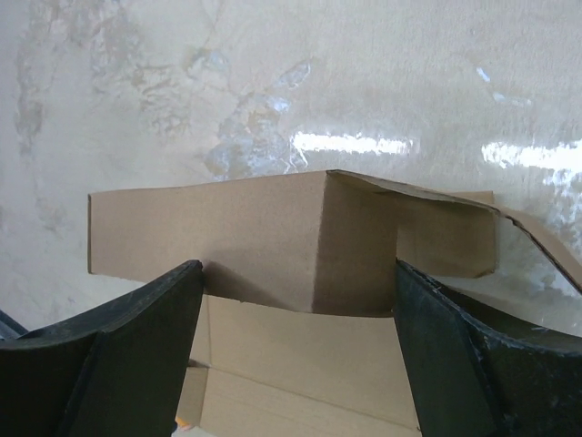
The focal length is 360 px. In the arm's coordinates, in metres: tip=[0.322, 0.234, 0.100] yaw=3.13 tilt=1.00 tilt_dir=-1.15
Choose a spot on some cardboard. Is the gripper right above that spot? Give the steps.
Cardboard: at (307, 243)
Where the gripper would land: (294, 267)
Error right in the picture ≈ 0.020 m
Error up in the picture ≈ 0.012 m
Picture right, in the arm's axes = (cos(yaw), sin(yaw)) = (cos(3.13), sin(3.13)) = (-1.000, 0.012)
Picture up, in the arm's axes = (-sin(yaw), cos(yaw)) = (-0.012, -1.000)
Move = error right × picture right + error up × picture up = 0.020 × (-1.000, 0.012) + 0.012 × (-0.012, -1.000) = (-0.020, -0.012) m
Goal = tip + move = (0.322, 0.234) + (-0.020, -0.012) = (0.302, 0.222) m
Length of the move = √((-0.020)² + (-0.012)²) = 0.023 m
Lined up (within 0.02 m)? 0.023 ≥ 0.02, so no
